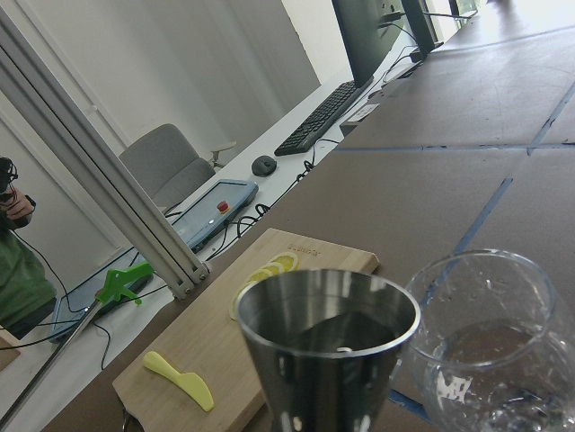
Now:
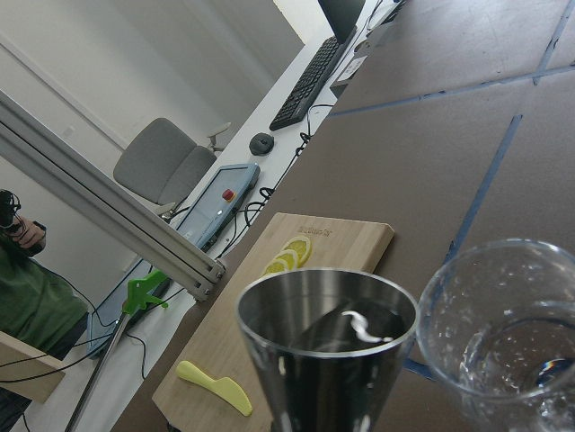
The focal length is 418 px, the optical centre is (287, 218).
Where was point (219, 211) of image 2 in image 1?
[211, 221]
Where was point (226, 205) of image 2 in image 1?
[219, 216]
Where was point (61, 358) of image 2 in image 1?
[19, 337]
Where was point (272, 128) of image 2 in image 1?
[277, 153]
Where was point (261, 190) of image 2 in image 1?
[257, 206]
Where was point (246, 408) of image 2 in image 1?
[208, 403]
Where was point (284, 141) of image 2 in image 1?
[286, 167]
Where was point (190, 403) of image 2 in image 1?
[150, 392]
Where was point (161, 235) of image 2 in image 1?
[156, 226]
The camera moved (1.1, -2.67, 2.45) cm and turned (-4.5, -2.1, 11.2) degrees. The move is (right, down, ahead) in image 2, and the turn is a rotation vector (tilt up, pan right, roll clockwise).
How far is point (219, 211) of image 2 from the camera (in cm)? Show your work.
Match in image 1: (211, 221)
Lens distortion: small
With the camera's turn undone = (211, 221) rotated by (4.5, 2.1, -11.2) degrees = (225, 202)
Parallax in y = 202 - 211 = -9 px, too small to triangulate
Estimated depth ≈ 106.3 cm
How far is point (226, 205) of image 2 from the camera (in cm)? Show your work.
Match in image 1: (219, 216)
Lens distortion: small
With the camera's turn undone = (219, 216) rotated by (4.5, 2.1, -11.2) degrees = (232, 195)
Parallax in y = 195 - 205 = -10 px
Pixels from centre = 195 - 218 = -23 px
Depth = (focal length × move down - pixels from centre × move ahead) / parallax = (418 × (-2.67) - (-23) × 2.45) / (-10) = (-1116.06 - (-56.35)) / (-10) = -1059.71 / (-10) = 106.0 cm
